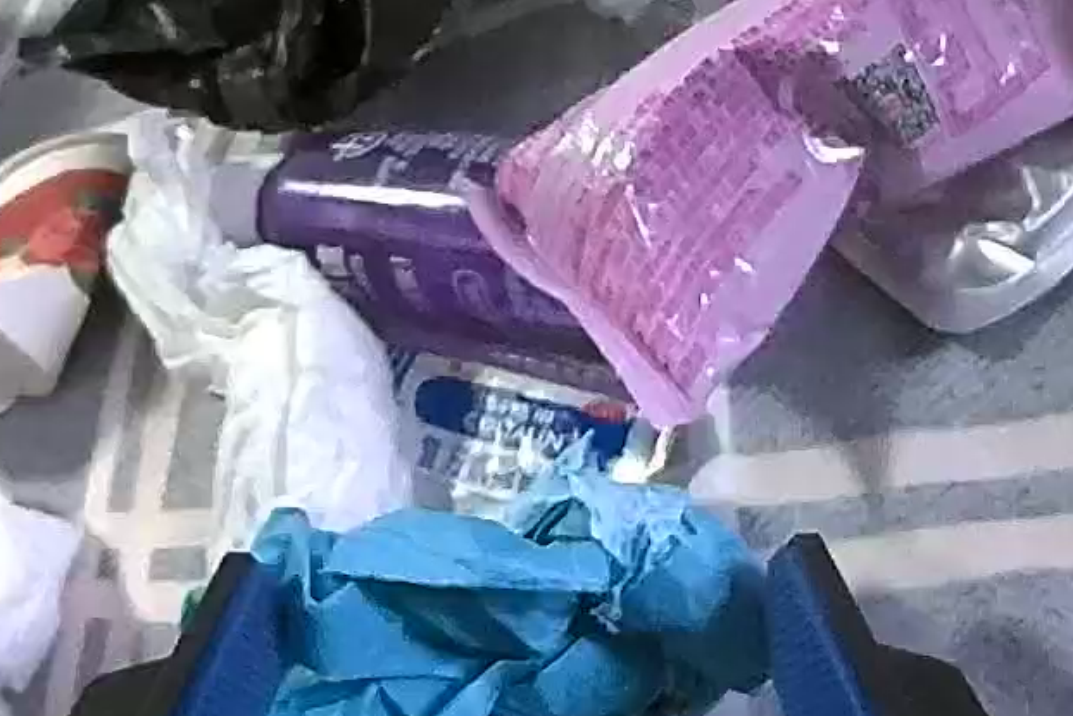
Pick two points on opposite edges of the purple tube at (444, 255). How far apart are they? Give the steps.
True size ≈ 3.7 cm
Endpoints: (424, 351), (471, 133)
Apparent size = √((471 − 424)² + (351 − 133)²) = 223 px
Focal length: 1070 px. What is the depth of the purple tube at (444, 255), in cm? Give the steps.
Depth = focal length × true size ÷ apparent size = 1070 × 3.7 ÷ 223 = 17.8 cm
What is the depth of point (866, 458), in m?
0.15
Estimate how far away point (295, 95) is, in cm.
20.1
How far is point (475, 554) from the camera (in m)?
0.12
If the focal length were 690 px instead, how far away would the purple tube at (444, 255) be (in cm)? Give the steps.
Depth = focal length × true size ÷ apparent size = 690 × 3.7 ÷ 223 = 11.4 cm
